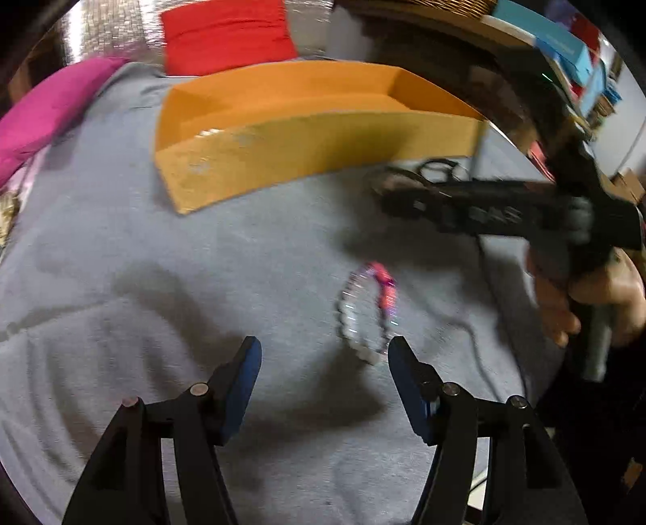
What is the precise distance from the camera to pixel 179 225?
0.17 m

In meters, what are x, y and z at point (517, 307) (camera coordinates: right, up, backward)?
(0.166, -0.026, -0.162)

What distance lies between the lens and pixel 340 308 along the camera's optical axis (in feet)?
0.49

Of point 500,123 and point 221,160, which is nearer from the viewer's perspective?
point 221,160

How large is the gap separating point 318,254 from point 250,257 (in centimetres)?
4.6

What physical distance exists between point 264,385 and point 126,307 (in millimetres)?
112

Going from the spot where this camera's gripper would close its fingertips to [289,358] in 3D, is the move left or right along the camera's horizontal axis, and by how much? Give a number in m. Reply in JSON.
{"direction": "left", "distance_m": 0.018}

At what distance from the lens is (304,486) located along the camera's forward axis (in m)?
0.10

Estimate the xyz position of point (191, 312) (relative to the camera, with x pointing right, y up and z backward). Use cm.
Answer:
(-8.2, -2.2, -13.9)

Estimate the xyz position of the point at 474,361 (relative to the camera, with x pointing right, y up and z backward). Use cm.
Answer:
(10.3, -5.7, -13.9)

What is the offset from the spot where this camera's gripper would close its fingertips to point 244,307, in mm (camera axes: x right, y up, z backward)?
(-47, 16, -14)

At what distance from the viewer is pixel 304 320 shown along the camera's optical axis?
0.14 m

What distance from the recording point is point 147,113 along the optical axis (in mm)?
279

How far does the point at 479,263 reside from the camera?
0.18 metres

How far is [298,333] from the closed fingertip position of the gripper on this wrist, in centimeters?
1.7

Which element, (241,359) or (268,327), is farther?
(268,327)

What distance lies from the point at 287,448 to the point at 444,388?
89mm

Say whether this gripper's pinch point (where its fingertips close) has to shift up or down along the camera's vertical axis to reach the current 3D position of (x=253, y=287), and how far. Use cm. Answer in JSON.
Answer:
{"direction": "up", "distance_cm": 2.8}

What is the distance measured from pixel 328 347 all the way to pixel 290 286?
4.5cm

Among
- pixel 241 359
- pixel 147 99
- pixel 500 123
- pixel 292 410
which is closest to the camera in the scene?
pixel 241 359

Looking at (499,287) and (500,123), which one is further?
(500,123)

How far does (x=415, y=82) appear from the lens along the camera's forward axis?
11.39 inches

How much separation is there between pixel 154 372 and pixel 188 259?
0.08 m

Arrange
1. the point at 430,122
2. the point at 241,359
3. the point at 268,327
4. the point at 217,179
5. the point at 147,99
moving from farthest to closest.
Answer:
the point at 147,99
the point at 430,122
the point at 217,179
the point at 268,327
the point at 241,359

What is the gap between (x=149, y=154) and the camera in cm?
21.9

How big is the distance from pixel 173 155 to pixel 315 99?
0.26m

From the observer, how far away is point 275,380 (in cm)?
12.6
